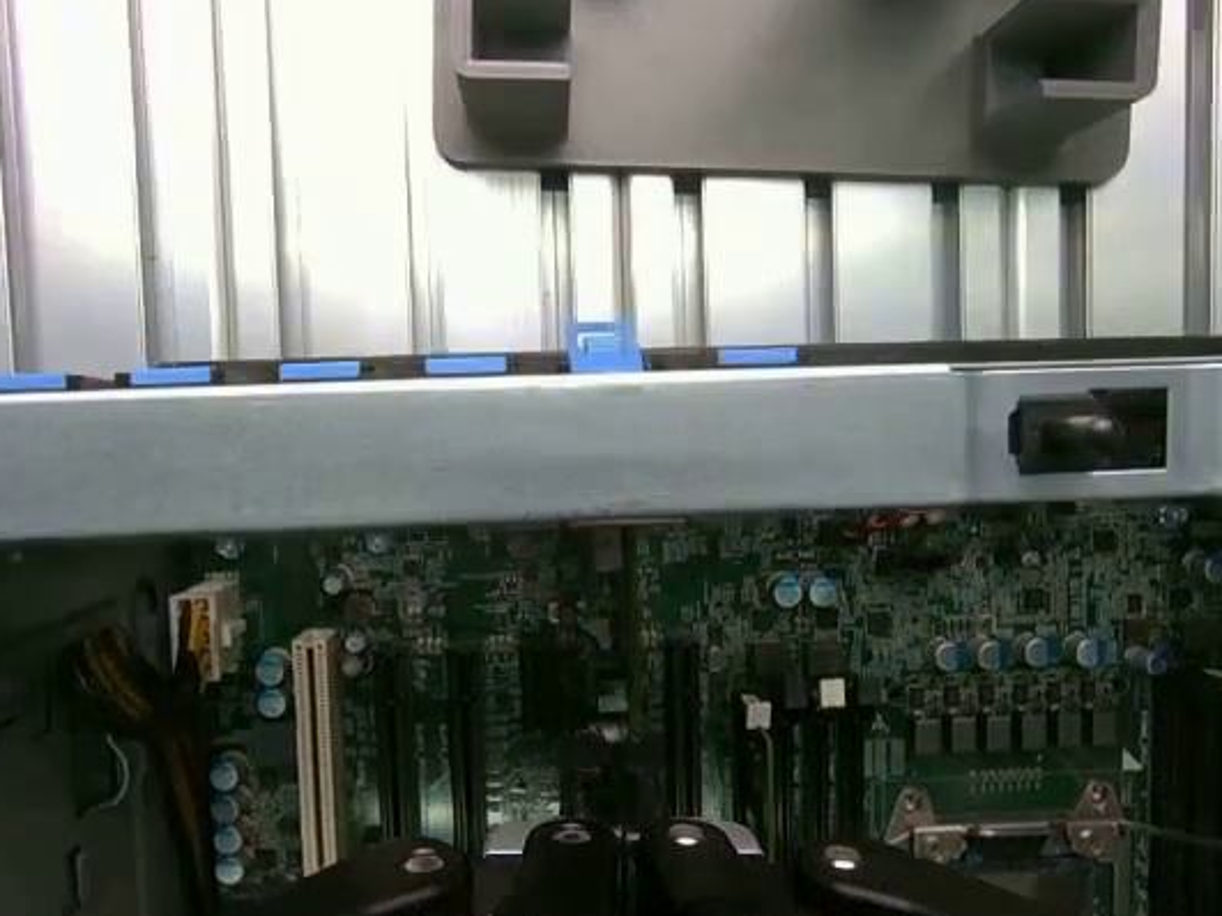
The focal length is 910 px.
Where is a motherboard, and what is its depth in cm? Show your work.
Location: (923, 680)
Edges: (217, 720), (1151, 720)
Span in pixels = 1151 - 217 = 934 px
Physical span ≈ 27.2 cm
Distance = focal length * physical span / span in pixels = 910 * 27.2 / 934 = 26.5 cm
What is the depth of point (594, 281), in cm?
27.3
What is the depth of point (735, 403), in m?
0.106
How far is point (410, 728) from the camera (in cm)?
25.7
